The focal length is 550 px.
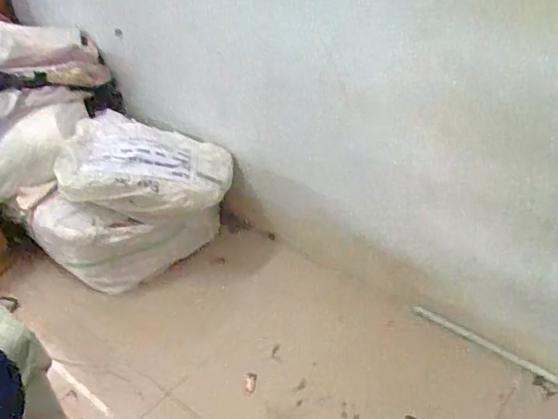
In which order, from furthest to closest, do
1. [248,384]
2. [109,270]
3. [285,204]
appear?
[285,204] → [109,270] → [248,384]

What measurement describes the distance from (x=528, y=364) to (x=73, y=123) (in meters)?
1.256

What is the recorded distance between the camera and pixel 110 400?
3.871ft

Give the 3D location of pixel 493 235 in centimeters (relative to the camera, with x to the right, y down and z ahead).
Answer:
(47.9, 5.8, 123.8)

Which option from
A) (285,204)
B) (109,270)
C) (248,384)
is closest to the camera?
(248,384)

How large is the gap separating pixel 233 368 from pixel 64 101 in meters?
0.844

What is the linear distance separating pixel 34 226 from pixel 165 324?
0.435 metres

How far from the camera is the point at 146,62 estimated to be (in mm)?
1623

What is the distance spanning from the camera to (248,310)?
1437 millimetres

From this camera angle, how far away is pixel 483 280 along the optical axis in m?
1.287

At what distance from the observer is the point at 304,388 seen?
4.037 ft

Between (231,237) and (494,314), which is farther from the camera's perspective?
(231,237)

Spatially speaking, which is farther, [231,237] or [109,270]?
[231,237]

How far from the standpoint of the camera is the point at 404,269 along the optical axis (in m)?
1.414

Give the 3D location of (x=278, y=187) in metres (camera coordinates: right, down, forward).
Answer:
(-0.001, -0.063, 1.565)

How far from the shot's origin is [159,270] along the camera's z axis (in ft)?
4.905

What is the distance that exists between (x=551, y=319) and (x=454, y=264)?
0.783ft

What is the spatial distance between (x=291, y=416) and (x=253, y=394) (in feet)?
0.310

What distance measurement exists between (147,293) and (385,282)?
626mm

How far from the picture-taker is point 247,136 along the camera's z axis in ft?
5.102

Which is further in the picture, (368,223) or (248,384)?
(368,223)

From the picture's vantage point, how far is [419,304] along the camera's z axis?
1.391 m

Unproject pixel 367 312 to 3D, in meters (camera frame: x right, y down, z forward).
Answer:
(0.227, 0.265, 1.419)
